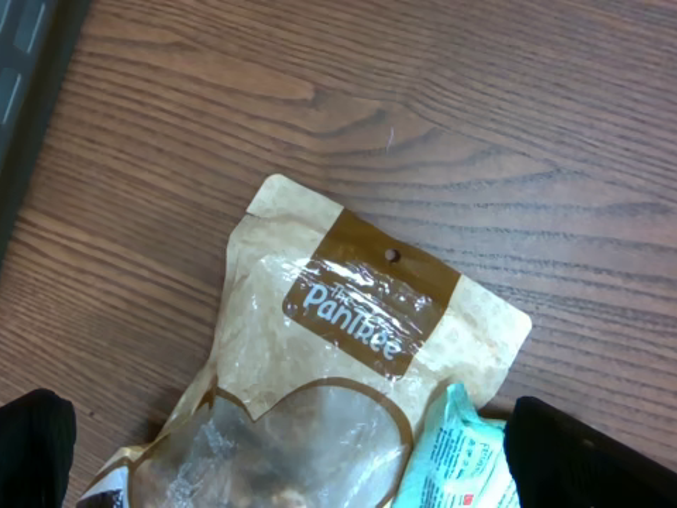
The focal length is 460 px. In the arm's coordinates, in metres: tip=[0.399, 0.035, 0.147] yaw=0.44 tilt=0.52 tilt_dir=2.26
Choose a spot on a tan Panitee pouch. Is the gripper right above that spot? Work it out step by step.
Tan Panitee pouch: at (360, 326)
Spot straight below the gripper: (318, 336)
Offset right in the image ≈ 0.020 m
Offset up in the image ≈ 0.005 m
Image right, in the arm's axes = (cos(yaw), sin(yaw)) = (cos(0.44), sin(0.44)) = (0.905, 0.426)
Image up, in the arm's axes = (-sin(yaw), cos(yaw)) = (-0.426, 0.905)
Move = offset right × image right + offset up × image up = 0.020 × (0.905, 0.426) + 0.005 × (-0.426, 0.905) = (0.016, 0.013) m
Goal = tip + move = (0.399, 0.035) + (0.016, 0.013) = (0.415, 0.048) m
Length of the move = √(0.016² + 0.013²) = 0.021 m
Lined up (within 0.02 m)? 0.021 ≥ 0.02, so no
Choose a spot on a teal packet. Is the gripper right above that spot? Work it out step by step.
Teal packet: at (457, 474)
Spot straight below the gripper: (318, 336)
Offset right in the image ≈ 0.064 m
Offset up in the image ≈ -0.060 m
Image right, in the arm's axes = (cos(yaw), sin(yaw)) = (cos(0.44), sin(0.44)) = (0.905, 0.426)
Image up, in the arm's axes = (-sin(yaw), cos(yaw)) = (-0.426, 0.905)
Move = offset right × image right + offset up × image up = 0.064 × (0.905, 0.426) + (-0.060) × (-0.426, 0.905) = (0.083, -0.027) m
Goal = tip + move = (0.399, 0.035) + (0.083, -0.027) = (0.482, 0.008) m
Length of the move = √(0.083² + (-0.027)²) = 0.087 m
Lined up (within 0.02 m)? 0.087 ≥ 0.02, so no
